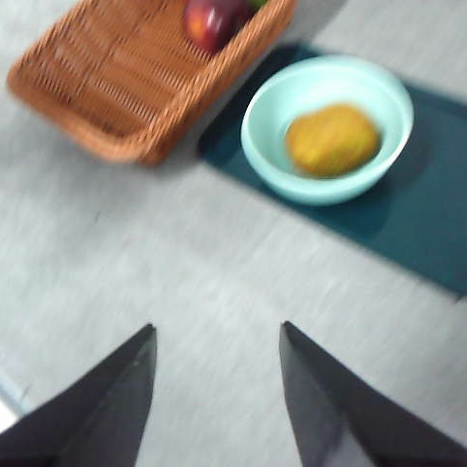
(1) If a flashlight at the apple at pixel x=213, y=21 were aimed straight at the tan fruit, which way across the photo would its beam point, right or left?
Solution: Right
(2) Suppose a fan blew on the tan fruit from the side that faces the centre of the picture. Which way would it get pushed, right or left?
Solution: Right
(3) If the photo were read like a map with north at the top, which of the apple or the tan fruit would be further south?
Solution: The tan fruit
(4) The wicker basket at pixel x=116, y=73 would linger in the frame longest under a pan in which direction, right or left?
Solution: Left
